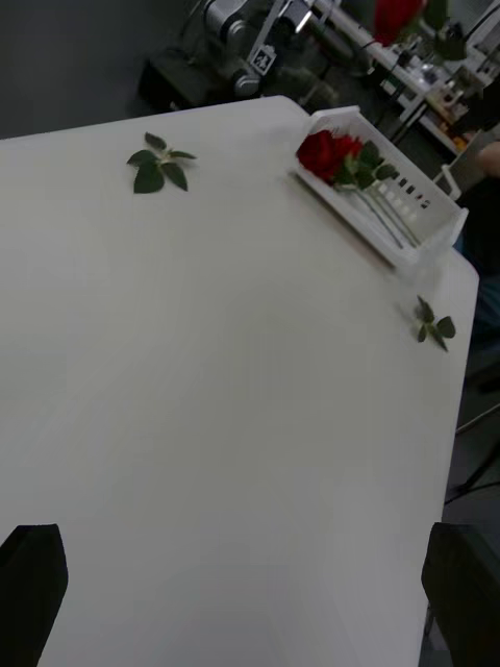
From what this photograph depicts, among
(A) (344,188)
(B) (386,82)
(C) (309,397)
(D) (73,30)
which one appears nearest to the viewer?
(C) (309,397)

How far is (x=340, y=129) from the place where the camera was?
941mm

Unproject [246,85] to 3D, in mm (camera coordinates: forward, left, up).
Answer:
(2223, 7, 1361)

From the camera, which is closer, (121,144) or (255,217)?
(121,144)

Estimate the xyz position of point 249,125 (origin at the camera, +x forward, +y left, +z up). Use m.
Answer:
(0.878, -0.004, 0.451)

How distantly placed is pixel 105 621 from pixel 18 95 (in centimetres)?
217.0

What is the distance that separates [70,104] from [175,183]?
172.6cm

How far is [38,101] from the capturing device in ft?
6.018

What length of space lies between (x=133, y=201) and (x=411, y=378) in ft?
1.636

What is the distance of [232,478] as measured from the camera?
1.320 feet

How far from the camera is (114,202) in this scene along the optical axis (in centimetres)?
53.6

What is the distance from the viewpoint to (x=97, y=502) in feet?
1.087

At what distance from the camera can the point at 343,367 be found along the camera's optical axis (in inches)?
22.97

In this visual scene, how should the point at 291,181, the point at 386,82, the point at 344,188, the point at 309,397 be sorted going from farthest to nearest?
the point at 386,82 > the point at 344,188 > the point at 291,181 > the point at 309,397

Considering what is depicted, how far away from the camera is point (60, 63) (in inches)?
81.71

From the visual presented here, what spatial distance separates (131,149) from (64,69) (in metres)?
1.945

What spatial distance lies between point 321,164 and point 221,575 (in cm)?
71.3

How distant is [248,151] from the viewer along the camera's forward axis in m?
0.807

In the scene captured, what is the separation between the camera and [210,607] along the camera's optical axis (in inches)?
12.98

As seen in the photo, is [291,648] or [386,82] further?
[386,82]

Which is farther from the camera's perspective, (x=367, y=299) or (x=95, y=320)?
(x=367, y=299)

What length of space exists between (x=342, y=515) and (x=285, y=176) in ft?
2.118

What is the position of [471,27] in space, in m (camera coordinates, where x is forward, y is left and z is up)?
(4.203, -2.324, 3.187)
